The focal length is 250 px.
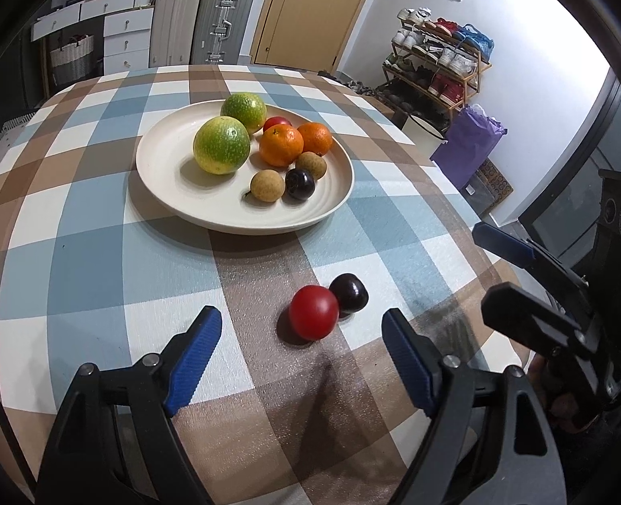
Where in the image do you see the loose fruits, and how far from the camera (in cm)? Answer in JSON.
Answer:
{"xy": [350, 292], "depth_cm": 17.9}

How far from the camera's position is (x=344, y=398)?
15.2 cm

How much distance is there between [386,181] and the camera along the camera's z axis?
0.33 m

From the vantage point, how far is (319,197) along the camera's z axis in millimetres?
253

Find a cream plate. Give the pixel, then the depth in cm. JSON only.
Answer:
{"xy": [163, 160], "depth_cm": 21.2}

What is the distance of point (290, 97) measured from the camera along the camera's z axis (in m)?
0.42

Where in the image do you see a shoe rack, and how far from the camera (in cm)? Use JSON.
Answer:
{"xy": [436, 60], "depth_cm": 116.2}

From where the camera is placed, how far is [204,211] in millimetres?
196

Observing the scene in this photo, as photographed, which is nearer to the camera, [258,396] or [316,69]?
[258,396]

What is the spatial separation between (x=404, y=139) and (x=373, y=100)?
5.213 ft

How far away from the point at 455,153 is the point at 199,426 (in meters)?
1.76

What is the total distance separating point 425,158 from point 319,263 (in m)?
0.40

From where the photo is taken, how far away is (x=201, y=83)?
367 mm

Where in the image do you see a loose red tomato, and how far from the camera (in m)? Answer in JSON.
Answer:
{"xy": [313, 312], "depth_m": 0.153}

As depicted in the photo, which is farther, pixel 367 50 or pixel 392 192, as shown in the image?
pixel 367 50

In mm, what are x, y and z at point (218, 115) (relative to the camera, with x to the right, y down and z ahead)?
(-122, -181, 275)

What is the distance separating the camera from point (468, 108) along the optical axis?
1.17 meters

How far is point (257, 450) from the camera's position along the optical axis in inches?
4.50

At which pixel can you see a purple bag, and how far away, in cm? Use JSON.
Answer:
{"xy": [468, 139], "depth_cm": 121.6}

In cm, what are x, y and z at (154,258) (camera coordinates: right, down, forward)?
(-12.1, 0.5, 16.5)

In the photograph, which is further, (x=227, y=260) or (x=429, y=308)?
(x=429, y=308)

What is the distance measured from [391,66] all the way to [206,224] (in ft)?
7.13
